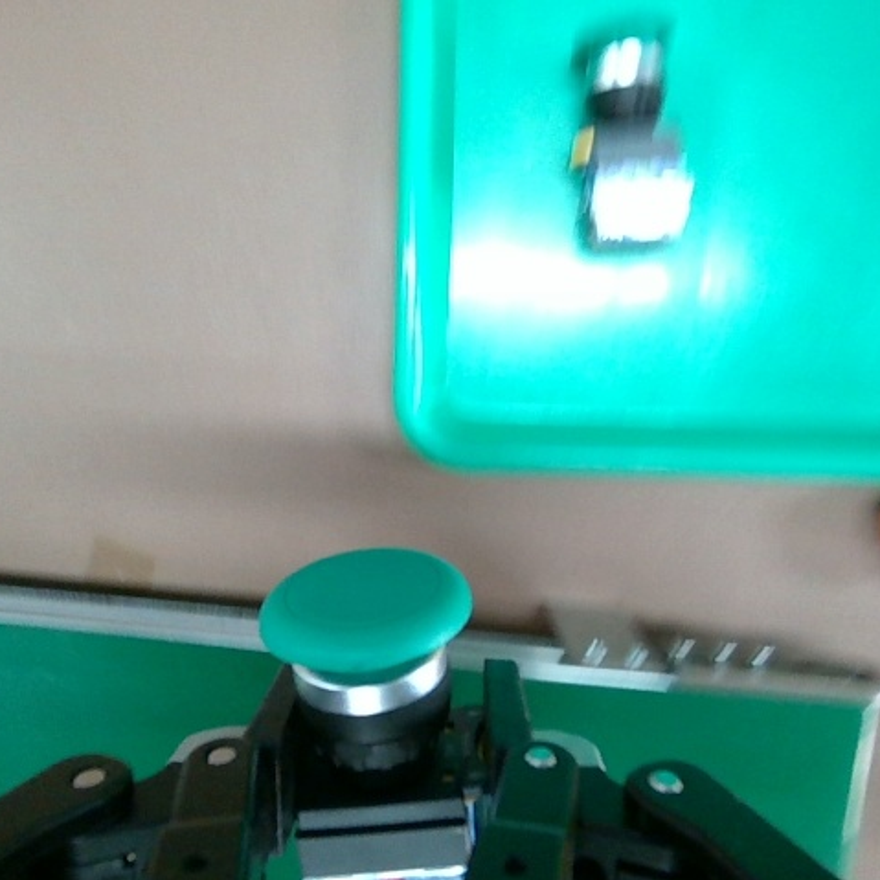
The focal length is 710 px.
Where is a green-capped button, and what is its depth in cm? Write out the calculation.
Position in the image: (359, 614)
Edge pixels: (261, 632), (469, 594)
Size in the image = sqrt((469 - 261)^2 + (632 - 594)^2) = 211 px
True size: about 4.1 cm
Depth = focal length * true size / size in the image = 710 * 4.1 / 211 = 13.8 cm
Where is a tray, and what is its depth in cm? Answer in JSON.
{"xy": [833, 322], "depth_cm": 29.8}
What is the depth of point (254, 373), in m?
0.304
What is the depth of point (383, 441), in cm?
30.7
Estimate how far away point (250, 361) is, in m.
0.304
